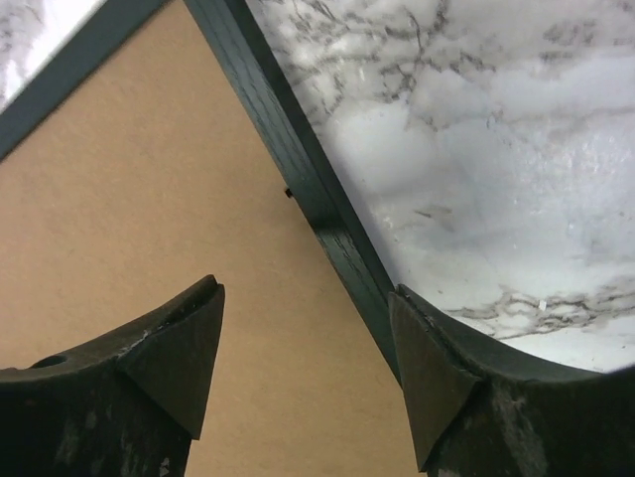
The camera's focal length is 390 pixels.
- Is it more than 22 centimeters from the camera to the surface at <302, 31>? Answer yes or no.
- no
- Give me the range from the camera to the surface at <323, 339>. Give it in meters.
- 0.197 meters
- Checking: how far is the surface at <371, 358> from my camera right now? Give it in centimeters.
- 19.3 centimeters
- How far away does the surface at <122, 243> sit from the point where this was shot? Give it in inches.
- 8.4 inches
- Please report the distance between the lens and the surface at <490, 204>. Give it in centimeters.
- 14.9 centimeters
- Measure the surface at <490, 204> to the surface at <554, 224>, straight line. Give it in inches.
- 0.9 inches
